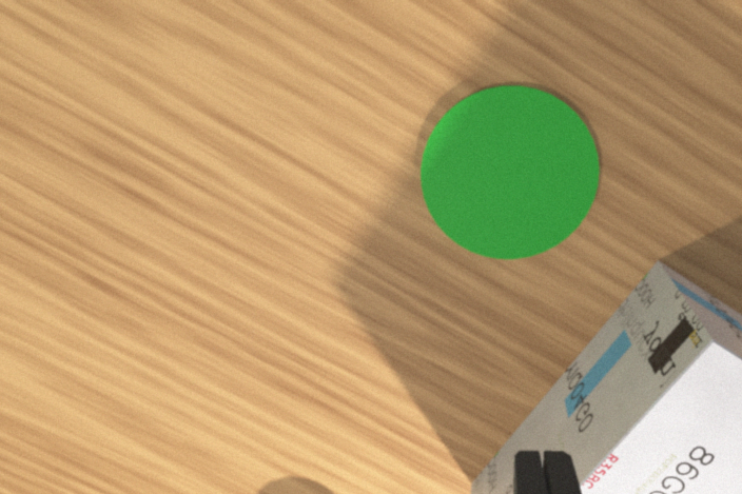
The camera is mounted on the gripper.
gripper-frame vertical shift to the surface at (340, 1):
6.5 centimeters up
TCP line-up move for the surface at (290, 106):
9.9 centimeters left, 1.6 centimeters up
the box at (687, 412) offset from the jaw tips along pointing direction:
15.3 centimeters
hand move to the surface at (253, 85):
11.7 centimeters left, 2.6 centimeters up, 24.5 centimeters forward
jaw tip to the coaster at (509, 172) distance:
24.0 centimeters
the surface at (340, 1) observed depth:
31.3 centimeters
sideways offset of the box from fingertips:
8.3 centimeters right
